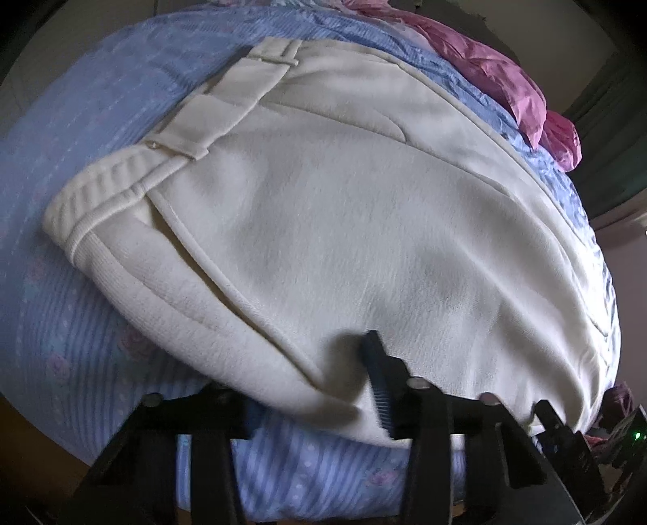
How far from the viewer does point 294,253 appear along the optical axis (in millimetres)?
122

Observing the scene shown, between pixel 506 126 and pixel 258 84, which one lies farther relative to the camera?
pixel 506 126

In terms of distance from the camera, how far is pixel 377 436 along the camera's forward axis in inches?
3.79

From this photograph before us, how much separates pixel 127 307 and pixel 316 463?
0.12m

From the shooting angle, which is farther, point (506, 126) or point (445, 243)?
point (506, 126)

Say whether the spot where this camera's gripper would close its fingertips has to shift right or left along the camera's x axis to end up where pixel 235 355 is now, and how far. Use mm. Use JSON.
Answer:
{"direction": "left", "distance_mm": 32}

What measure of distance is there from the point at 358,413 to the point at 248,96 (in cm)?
22.4

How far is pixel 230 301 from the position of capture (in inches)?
3.96

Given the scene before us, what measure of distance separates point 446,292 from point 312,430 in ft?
0.37

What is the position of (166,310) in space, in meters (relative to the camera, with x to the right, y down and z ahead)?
(-0.057, 0.014, 0.079)

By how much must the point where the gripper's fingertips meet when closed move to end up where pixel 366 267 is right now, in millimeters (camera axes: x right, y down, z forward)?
(26, -38, 2)

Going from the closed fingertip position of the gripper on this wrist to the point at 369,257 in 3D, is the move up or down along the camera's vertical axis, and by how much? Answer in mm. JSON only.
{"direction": "up", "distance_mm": 44}

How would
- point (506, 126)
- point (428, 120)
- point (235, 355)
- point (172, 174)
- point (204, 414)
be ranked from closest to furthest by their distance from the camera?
point (204, 414) < point (235, 355) < point (172, 174) < point (428, 120) < point (506, 126)

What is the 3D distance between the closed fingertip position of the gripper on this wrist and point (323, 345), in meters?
0.02

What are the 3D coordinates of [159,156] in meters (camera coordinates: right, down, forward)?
(-0.093, -0.068, 0.110)

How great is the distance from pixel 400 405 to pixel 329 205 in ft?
0.35

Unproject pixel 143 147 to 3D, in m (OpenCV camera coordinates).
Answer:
(-0.106, -0.076, 0.106)

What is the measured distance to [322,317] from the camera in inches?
4.58

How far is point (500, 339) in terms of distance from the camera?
5.95 inches

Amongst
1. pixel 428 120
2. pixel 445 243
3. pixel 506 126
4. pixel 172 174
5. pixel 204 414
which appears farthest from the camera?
pixel 506 126

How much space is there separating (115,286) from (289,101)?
0.587ft

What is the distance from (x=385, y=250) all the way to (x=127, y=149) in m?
0.17

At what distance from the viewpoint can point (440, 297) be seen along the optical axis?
5.50 inches

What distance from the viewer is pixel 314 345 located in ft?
0.36

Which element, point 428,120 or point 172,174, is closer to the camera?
point 172,174

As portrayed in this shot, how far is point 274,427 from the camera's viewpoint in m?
0.11

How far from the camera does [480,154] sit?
0.713 ft
